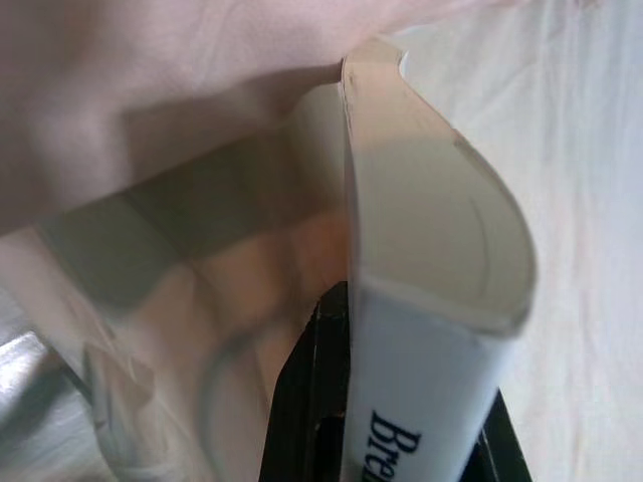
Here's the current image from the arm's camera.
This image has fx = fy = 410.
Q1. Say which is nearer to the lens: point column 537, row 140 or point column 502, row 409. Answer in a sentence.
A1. Between point column 537, row 140 and point column 502, row 409, the one closer to the camera is point column 502, row 409.

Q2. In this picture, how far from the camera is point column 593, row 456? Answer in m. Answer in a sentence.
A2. Measured from the camera, point column 593, row 456 is 0.390m away.

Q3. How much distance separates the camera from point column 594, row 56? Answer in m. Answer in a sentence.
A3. Relative to the camera, point column 594, row 56 sits at a depth of 0.381m.

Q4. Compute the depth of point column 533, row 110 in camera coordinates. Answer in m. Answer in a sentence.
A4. In this image, the depth of point column 533, row 110 is roughly 0.295m.

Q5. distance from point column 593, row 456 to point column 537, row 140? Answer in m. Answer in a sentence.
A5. Measured in 3D, the distance from point column 593, row 456 to point column 537, row 140 is 0.311m.

